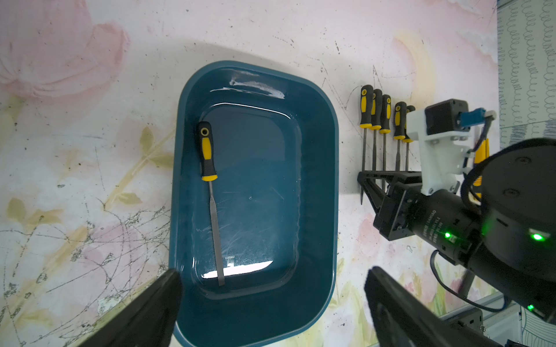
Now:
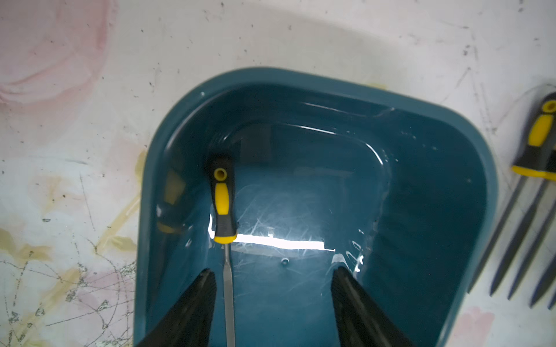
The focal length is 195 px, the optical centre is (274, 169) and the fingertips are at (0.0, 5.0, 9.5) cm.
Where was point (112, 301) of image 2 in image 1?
[116, 253]
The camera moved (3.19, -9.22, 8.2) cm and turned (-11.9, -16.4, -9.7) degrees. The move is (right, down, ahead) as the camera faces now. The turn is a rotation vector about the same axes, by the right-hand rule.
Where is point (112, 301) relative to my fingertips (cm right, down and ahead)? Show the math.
Same point in image 1: (116, 253)
Lens distortion: small
Without the rotation = (116, 253) rotated by (11.9, 16.4, 9.7) degrees = (191, 181)
Parallax in y = 181 - 301 = -120 px
Pixels from centre = 181 - 169 = 12 px
Depth = (focal length · move down - pixels from centre · move ahead) / parallax = (195 · (-9.22) - 12 · 8.2) / (-120) = (-1797.9 - 98.4) / (-120) = -1896.3 / (-120) = 15.8 cm
Right of the camera ≈ -13.1 cm
Down from the camera ≈ 10.1 cm
Offset = (right, down, depth) - fingertips = (-13.1, 10.1, 15.8) - (0.0, 5.0, 9.5) = (-13.1, 5.1, 6.3) cm
Between the fingers? no
